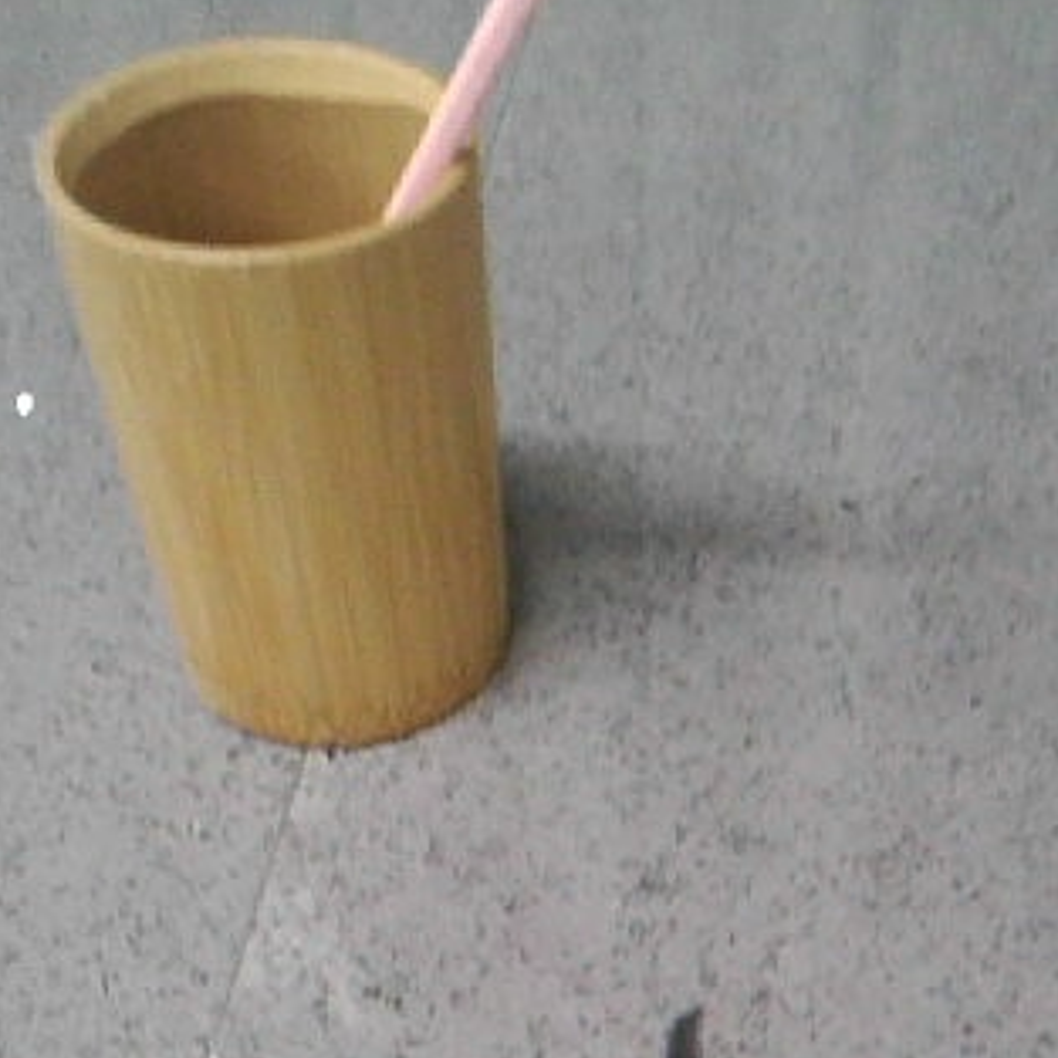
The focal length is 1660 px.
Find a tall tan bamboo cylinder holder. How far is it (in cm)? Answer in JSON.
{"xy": [282, 339], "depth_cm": 30.0}
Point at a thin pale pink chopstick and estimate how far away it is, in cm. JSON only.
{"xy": [491, 62], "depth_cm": 29.3}
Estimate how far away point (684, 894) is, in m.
0.36
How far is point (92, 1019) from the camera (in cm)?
34.0
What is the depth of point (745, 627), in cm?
41.0
